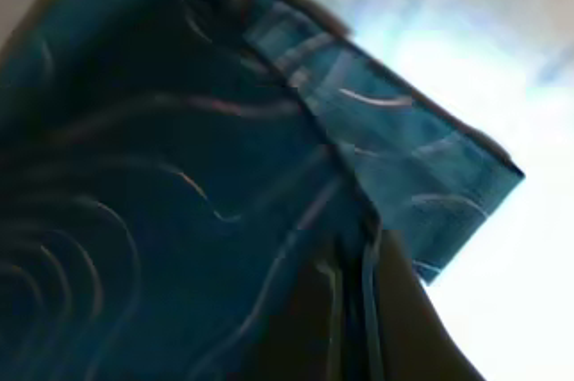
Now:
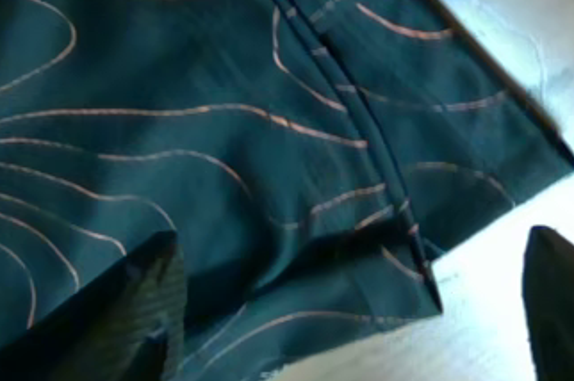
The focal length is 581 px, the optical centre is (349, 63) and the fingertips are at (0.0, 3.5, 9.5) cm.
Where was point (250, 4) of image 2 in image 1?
[272, 111]
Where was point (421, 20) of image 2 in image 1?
[388, 92]
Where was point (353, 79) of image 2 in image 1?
[349, 143]
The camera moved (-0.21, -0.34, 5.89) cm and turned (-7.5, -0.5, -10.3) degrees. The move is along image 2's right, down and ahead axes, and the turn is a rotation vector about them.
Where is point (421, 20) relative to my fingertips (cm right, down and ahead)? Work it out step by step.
In image 1: (388, 92)
Lens distortion: small
With the camera's turn undone = (388, 92) rotated by (7.5, 0.5, 10.3) degrees = (394, 23)
Shift in x = 394 - 421 = -27 px
Pixels from centre = 394 - 349 = 45 px
Depth = (focal length * move right - pixels from centre * move ahead) / shift = (581 * (-0.21) - 45 * 5.89) / (-27) = (-122.01 - 265.05) / (-27) = -387.06 / (-27) = 14.3 cm
Right of the camera = (x - centre x) * depth / focal length = (421 - 349) * 14.3 / 581 = 1.8 cm
Down from the camera = (y - centre y) * depth / focal length = (20 - 63) * 14.3 / 581 = -1.1 cm
From the fingertips = (right, down, depth) - fingertips = (1.8, -1.1, 14.3) - (0.0, 3.5, 9.5) = (1.8, -4.6, 4.8) cm
Between the fingers? no
